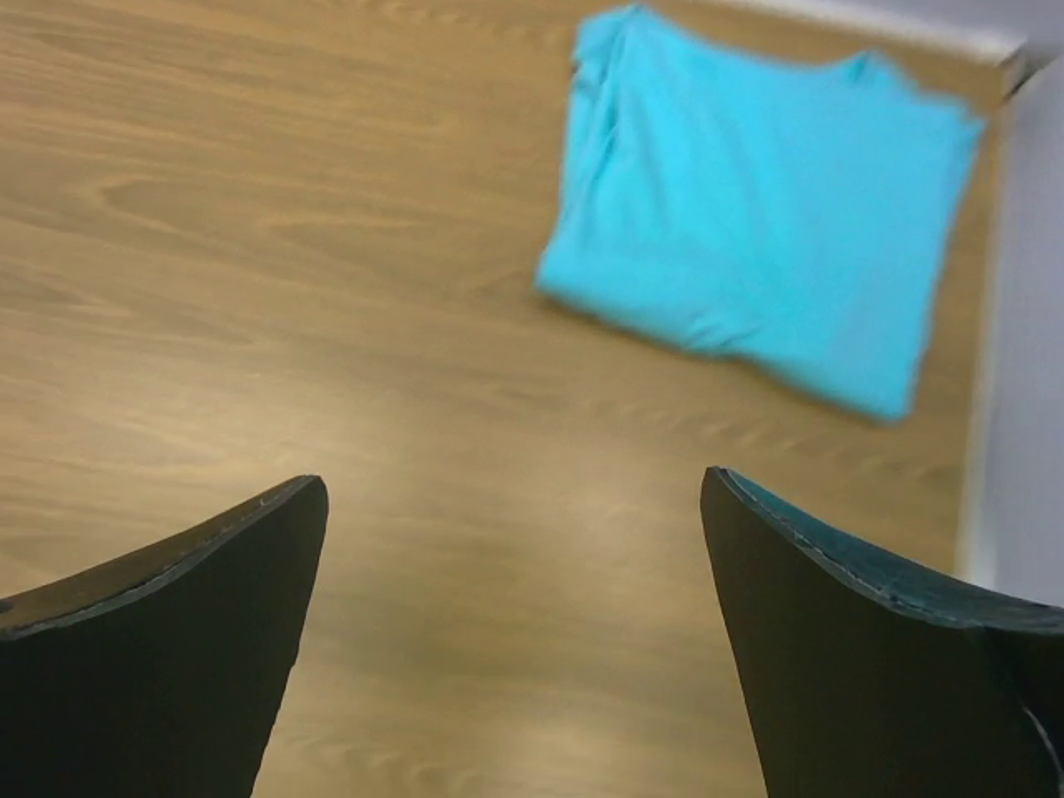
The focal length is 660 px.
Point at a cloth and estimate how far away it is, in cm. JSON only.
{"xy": [758, 206], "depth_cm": 38.3}
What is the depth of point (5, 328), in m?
0.381
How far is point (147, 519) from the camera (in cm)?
36.1
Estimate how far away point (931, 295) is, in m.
0.393
